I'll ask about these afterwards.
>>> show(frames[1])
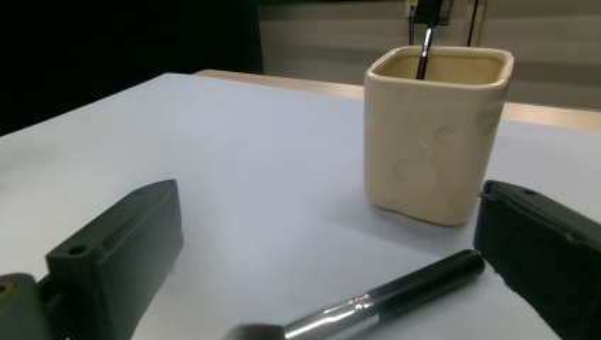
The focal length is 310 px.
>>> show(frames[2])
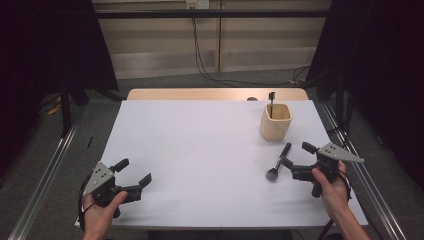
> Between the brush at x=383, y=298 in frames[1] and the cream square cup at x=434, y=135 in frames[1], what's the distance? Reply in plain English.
Approximately 100 mm.
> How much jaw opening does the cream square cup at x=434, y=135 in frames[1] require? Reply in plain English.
I'd say 79 mm.
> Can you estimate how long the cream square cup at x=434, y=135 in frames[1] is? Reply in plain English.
Probably 128 mm.
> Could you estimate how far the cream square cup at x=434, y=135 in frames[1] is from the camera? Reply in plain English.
I'd estimate 185 mm.
